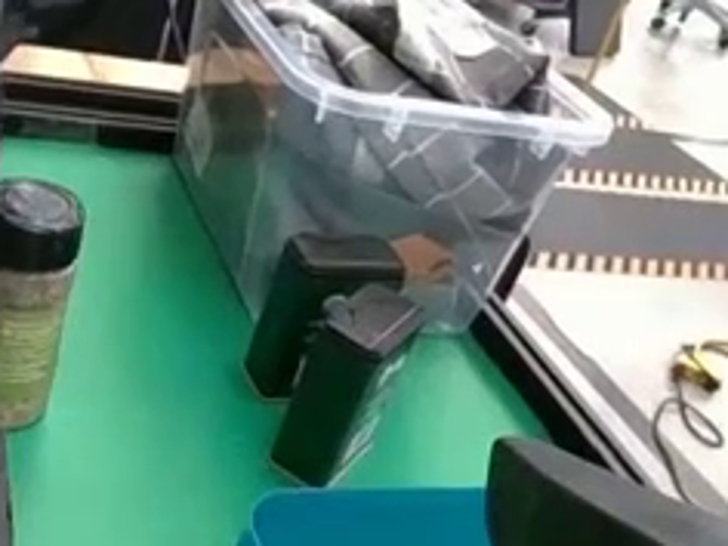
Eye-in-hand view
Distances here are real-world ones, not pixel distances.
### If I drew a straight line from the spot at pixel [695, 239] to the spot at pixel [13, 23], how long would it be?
approximately 325.7 cm

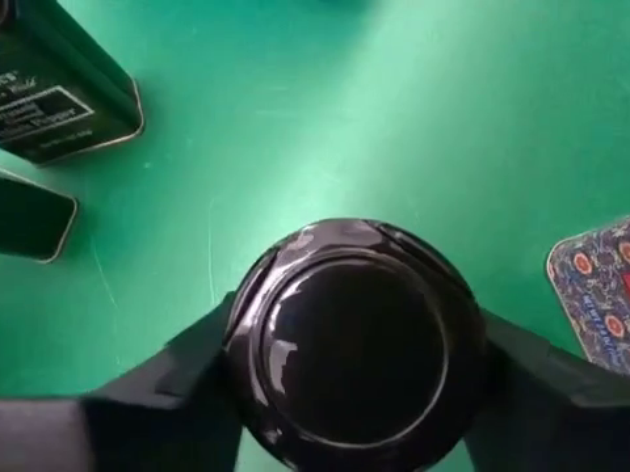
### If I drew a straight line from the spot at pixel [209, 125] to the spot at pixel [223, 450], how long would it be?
approximately 15.1 cm

